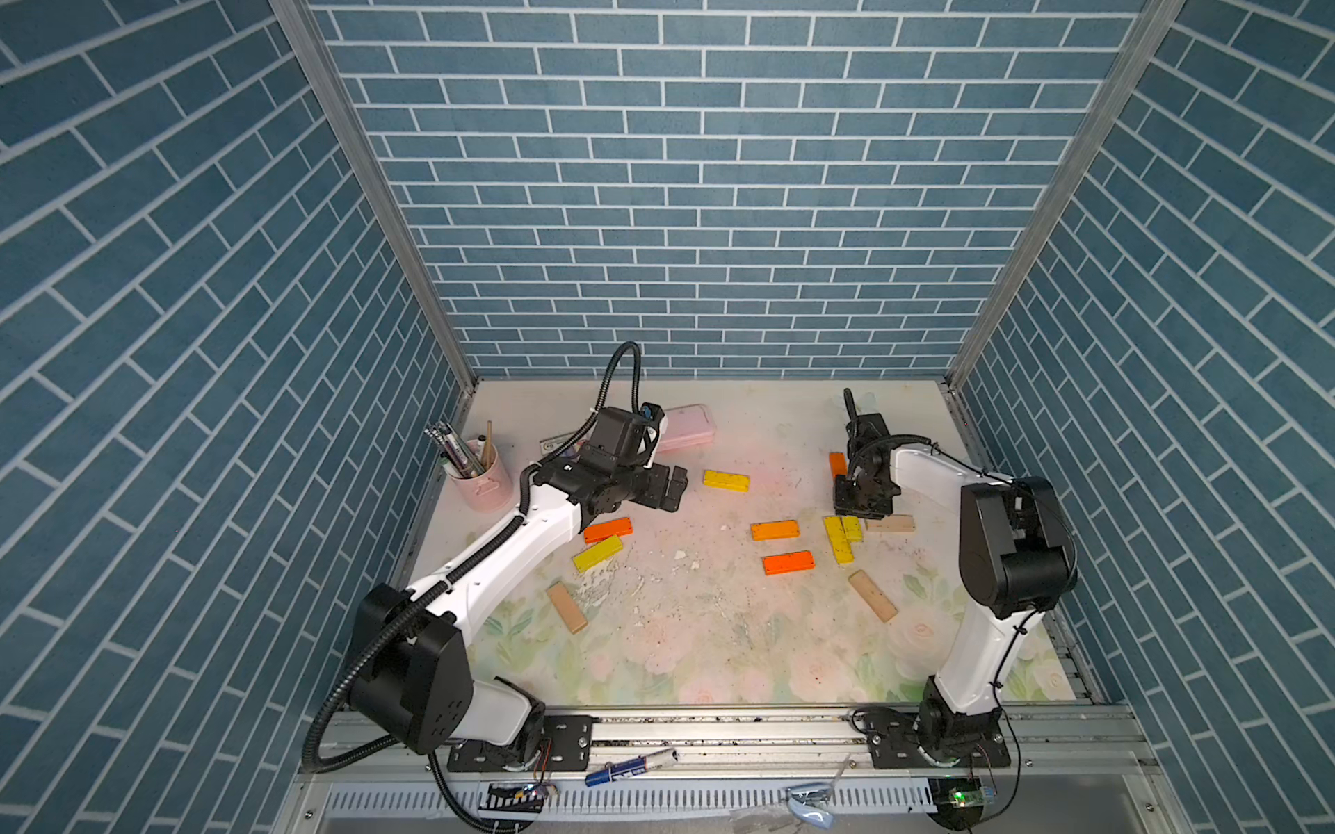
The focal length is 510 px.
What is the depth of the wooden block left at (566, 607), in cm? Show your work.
Actual span ≈ 9.4 cm
Endpoints: (552, 585), (581, 629)
Span in the image = √((581 − 552)² + (629 − 585)²) = 53 px
Depth = focal length × actual span ÷ span in the image = 510 × 9.4 ÷ 53 = 90.5 cm
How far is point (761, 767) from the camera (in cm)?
74.4
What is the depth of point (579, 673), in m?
0.820
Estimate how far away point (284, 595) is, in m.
0.701
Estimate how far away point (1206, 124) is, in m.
0.669
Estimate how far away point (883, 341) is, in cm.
119.1
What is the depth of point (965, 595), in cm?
56.4
